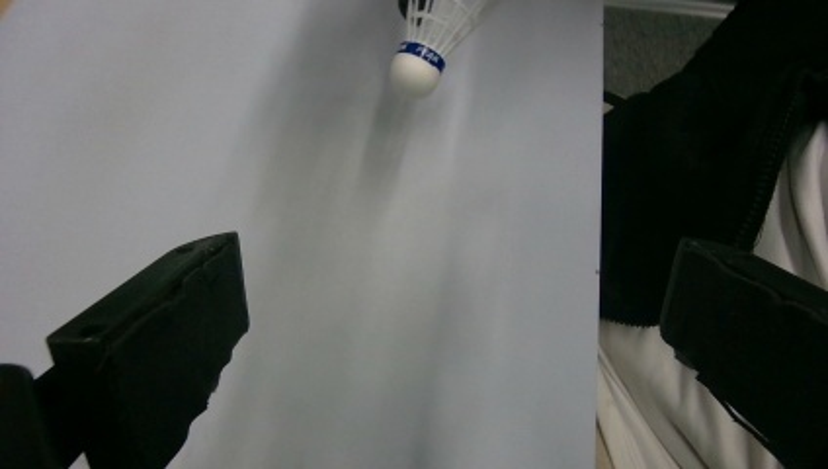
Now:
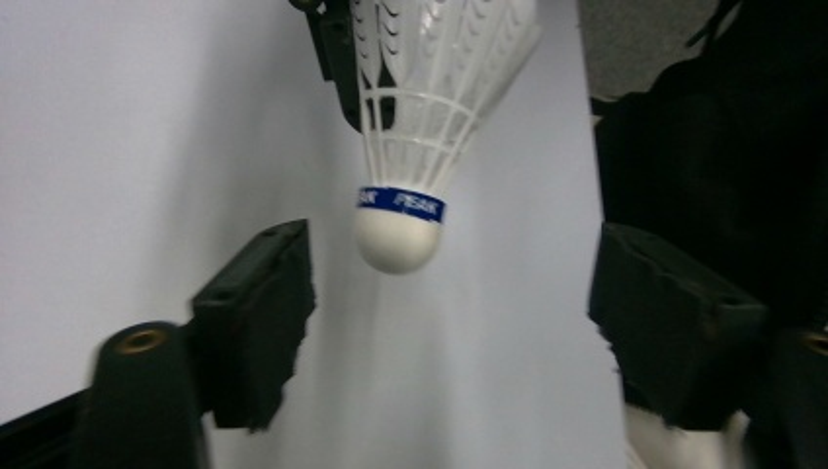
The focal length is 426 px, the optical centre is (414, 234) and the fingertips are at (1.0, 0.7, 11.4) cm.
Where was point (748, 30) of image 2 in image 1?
[735, 24]
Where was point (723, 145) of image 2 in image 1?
[700, 110]
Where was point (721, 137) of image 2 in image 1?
[699, 105]
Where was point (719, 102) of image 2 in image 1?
[702, 81]
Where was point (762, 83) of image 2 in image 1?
[738, 66]
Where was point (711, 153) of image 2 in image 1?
[689, 115]
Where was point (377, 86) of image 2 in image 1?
out of view
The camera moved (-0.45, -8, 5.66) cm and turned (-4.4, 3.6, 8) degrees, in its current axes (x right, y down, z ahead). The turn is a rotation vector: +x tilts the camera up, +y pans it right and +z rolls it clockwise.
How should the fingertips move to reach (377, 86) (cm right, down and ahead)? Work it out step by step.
Match in image 1: out of view, so can't triangulate
Estimated depth: about 12.6 cm
Right of the camera = (x - centre x) * depth / focal length = (377 - 414) * 12.6 / 426 = -1.1 cm
Down from the camera = (y - centre y) * depth / focal length = (86 - 234) * 12.6 / 426 = -4.4 cm
From the fingertips = (right, down, depth) - fingertips = (-1.1, -4.4, 12.6) - (1.0, 0.7, 11.4) = (-2.1, -5.1, 1.2) cm
Between the fingers? no
